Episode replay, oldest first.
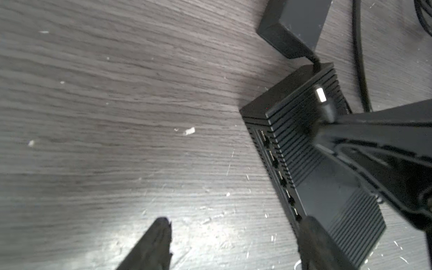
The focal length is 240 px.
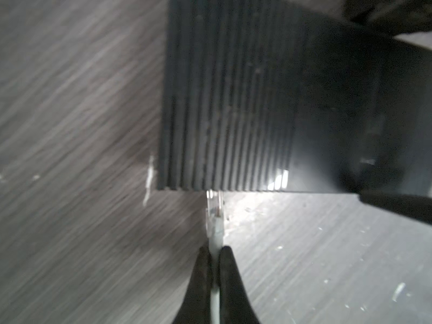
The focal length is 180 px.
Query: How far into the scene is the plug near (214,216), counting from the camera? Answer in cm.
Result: The camera sees the plug near (214,216) at a depth of 8 cm.
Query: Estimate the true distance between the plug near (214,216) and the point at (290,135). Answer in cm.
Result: A string stretched from the plug near (214,216) to the point at (290,135) would measure 4 cm.
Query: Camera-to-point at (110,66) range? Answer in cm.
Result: Measured from the camera, the point at (110,66) is 7 cm away.
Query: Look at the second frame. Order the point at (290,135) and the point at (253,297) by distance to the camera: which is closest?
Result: Measured from the camera, the closer of the point at (290,135) and the point at (253,297) is the point at (290,135).
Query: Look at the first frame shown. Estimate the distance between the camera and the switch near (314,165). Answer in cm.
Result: Judging by eye, the switch near (314,165) is 15 cm from the camera.
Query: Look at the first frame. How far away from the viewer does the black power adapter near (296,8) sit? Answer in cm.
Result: Measured from the camera, the black power adapter near (296,8) is 13 cm away.
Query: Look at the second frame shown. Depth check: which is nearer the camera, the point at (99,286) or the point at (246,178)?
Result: In the depth comparison of the point at (99,286) and the point at (246,178), the closer one is the point at (246,178).
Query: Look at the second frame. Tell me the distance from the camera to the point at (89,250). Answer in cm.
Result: The range from the camera to the point at (89,250) is 9 cm.
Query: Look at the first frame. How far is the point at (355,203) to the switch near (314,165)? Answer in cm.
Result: The estimated distance from the switch near (314,165) to the point at (355,203) is 5 cm.
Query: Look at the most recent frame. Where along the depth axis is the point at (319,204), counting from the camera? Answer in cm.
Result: In camera coordinates, the point at (319,204) has a depth of 12 cm.
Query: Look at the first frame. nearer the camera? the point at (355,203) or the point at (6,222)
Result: Of the point at (355,203) and the point at (6,222), nearest the camera position is the point at (6,222).
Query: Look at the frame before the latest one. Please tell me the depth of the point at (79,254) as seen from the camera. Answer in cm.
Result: The estimated depth of the point at (79,254) from the camera is 13 cm.
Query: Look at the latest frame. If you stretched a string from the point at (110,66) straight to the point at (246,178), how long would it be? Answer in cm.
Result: The direct distance between the point at (110,66) and the point at (246,178) works out to 7 cm.
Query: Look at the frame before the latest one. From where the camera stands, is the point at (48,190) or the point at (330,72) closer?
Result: Between the point at (48,190) and the point at (330,72), the lens is nearest to the point at (48,190).
